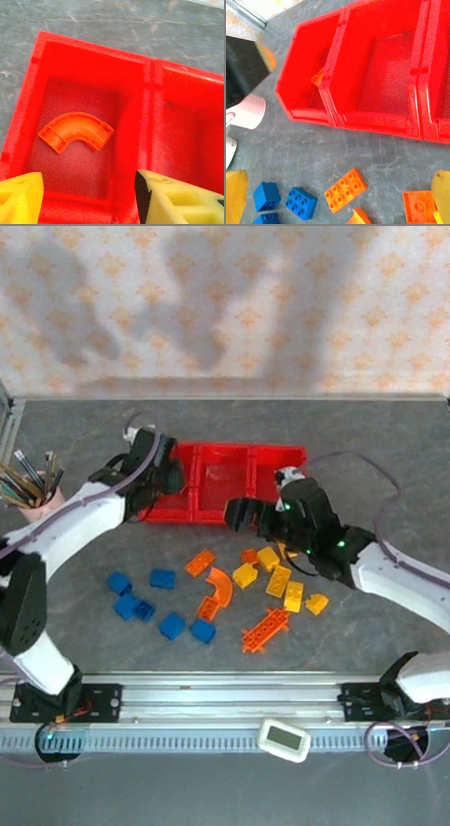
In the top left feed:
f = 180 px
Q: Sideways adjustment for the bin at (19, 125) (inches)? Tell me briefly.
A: Should be 2.2in to the left.
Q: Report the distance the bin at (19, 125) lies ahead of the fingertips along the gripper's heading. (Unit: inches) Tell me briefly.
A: Estimated 2.4in.
